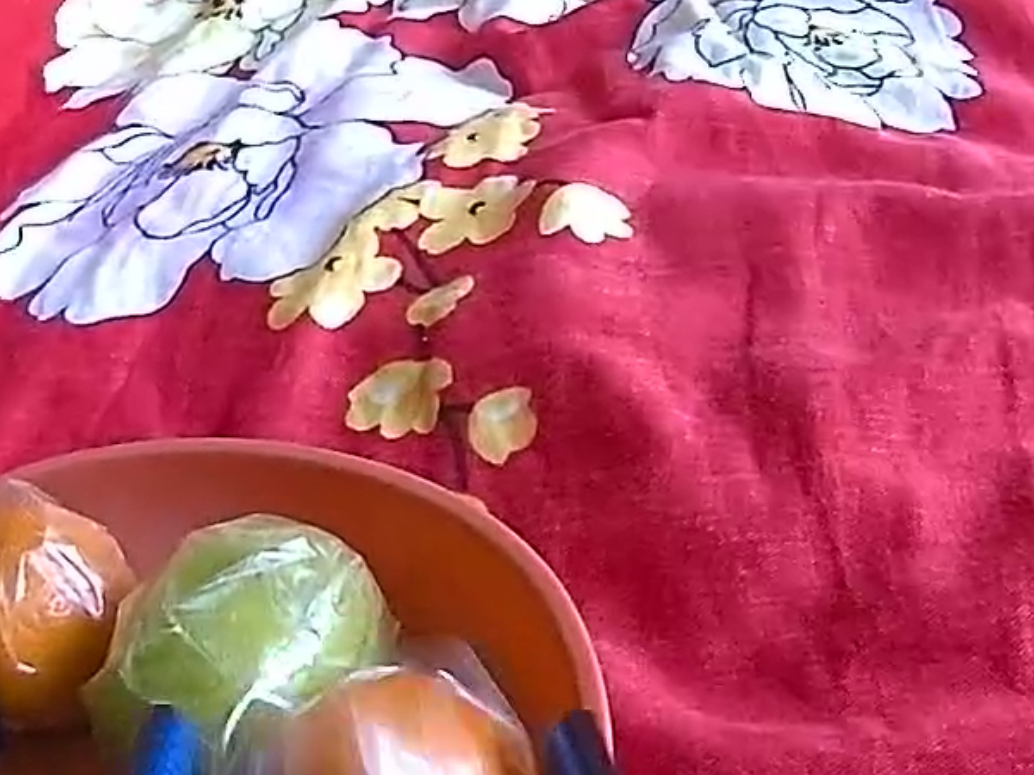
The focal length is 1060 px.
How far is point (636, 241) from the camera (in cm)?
21.6
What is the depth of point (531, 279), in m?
0.21
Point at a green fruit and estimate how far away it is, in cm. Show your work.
Pixel: (267, 608)
Edges: (90, 709), (357, 557)
Span in pixels = √((357 - 90)² + (709 - 557)²) = 307 px
True span ≈ 4.4 cm
Depth = focal length · true span / span in pixels = 1060 · 4.4 / 307 = 15.2 cm
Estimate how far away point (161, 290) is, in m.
0.26
